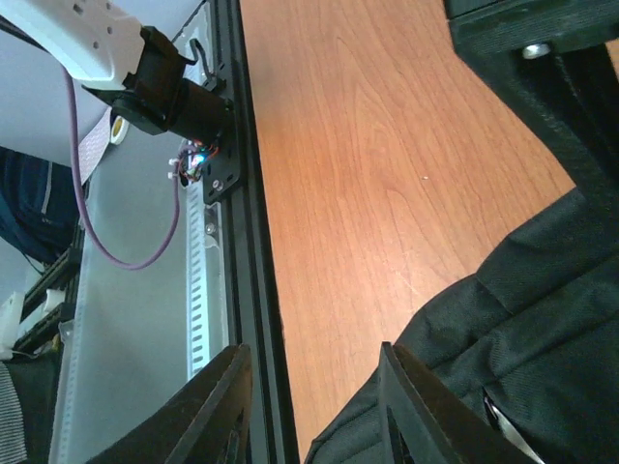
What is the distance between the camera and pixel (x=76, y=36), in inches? Its depth is about 11.6 in.
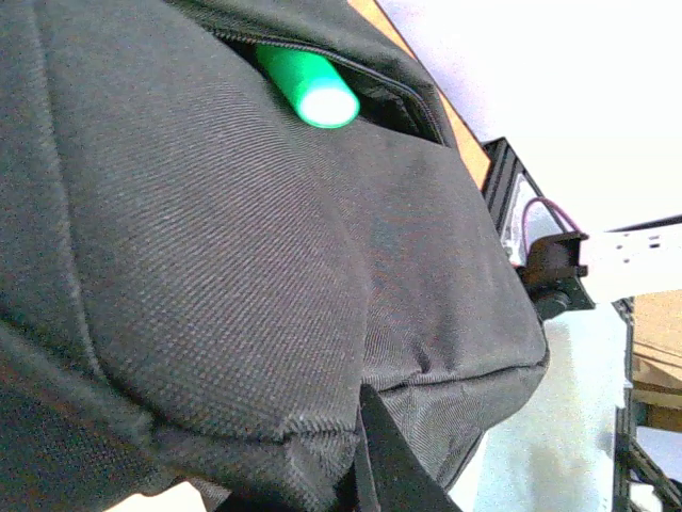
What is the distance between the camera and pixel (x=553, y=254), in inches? Its depth is about 18.8 in.
